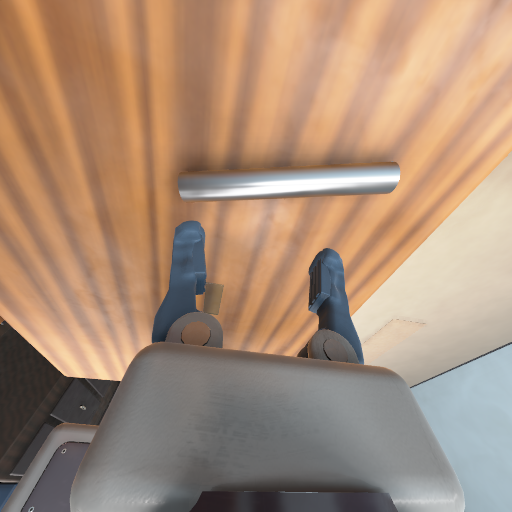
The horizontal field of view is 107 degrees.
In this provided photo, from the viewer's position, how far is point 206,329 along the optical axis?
6.3 centimetres

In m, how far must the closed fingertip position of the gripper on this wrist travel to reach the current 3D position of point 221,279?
0.152

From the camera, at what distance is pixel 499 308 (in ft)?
5.175

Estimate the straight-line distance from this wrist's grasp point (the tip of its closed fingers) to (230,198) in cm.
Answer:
6.6

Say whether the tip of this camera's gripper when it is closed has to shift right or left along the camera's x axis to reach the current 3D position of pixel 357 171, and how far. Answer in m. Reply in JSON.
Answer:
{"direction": "right", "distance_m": 0.078}

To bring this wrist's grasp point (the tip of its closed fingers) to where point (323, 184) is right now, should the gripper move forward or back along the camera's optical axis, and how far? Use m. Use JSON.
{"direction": "forward", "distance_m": 0.031}

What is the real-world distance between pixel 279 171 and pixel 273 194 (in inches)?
0.73

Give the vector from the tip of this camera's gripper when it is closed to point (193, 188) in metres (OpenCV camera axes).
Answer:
(-0.055, -0.051, 0.034)

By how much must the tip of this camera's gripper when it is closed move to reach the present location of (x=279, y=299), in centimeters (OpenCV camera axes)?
(3.3, 7.2, 16.5)

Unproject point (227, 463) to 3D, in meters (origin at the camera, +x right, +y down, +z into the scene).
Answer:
(-0.005, 0.035, 0.032)

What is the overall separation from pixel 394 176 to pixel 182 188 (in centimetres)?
17.2

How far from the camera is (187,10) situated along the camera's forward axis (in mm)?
114

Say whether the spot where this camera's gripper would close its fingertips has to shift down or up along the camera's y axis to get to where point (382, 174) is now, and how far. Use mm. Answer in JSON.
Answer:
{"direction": "up", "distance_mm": 60}

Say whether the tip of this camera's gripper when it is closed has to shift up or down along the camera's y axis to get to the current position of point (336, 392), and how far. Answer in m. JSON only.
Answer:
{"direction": "down", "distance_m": 0.037}

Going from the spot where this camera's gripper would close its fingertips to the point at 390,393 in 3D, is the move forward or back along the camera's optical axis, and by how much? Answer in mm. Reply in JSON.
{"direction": "back", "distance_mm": 76}

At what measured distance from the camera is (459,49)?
0.124 metres

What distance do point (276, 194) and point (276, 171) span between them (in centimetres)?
1.8

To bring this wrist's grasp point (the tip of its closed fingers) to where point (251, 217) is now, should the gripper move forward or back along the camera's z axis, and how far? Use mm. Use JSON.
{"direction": "forward", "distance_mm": 78}

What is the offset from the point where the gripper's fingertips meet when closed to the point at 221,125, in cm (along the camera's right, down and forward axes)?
(-3.1, -9.9, 2.7)

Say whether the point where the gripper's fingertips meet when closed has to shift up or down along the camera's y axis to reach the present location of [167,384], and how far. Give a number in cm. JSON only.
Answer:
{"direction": "down", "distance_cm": 3.1}
